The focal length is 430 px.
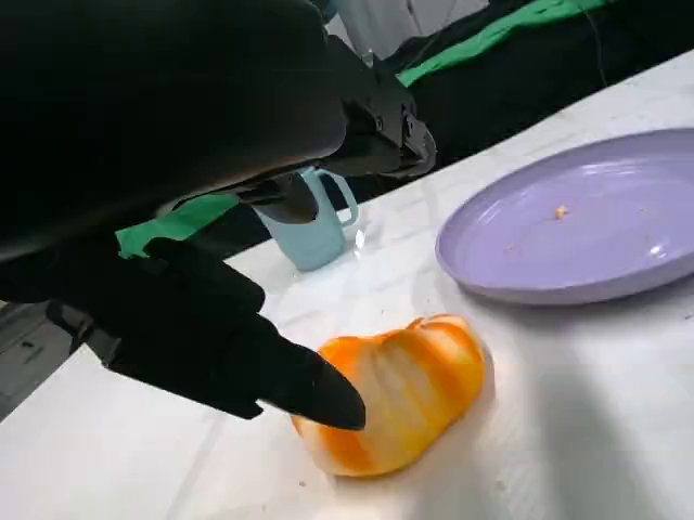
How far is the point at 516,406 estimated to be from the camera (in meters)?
0.199

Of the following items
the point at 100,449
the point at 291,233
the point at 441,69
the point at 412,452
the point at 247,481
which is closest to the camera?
the point at 412,452

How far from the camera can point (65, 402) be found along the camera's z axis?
48.9 cm

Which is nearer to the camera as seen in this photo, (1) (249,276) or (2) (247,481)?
(2) (247,481)

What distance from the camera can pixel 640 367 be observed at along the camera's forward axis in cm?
18.5

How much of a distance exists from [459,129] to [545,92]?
168mm

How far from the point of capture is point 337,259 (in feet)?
1.542

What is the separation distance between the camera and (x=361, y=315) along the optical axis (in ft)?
1.114

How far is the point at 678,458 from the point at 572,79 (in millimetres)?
804

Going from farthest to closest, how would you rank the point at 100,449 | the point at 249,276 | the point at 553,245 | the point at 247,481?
1. the point at 249,276
2. the point at 100,449
3. the point at 553,245
4. the point at 247,481

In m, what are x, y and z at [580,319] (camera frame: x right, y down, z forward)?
(0.122, 0.031, 0.227)

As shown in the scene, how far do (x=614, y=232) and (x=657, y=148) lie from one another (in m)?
0.093

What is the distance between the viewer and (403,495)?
18.6 cm

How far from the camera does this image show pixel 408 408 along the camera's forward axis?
18.6 cm

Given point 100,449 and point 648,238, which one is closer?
point 648,238

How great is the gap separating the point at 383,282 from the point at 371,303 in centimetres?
3.1

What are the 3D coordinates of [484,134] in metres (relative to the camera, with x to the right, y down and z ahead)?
(0.256, -0.248, 0.830)

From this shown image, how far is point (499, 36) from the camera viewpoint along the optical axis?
0.764 metres

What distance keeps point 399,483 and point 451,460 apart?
26 millimetres

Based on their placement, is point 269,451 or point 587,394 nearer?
point 587,394

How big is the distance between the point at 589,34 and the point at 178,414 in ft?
2.862

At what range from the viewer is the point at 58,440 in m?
0.409

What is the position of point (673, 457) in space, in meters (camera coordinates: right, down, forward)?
(0.114, 0.070, 0.149)
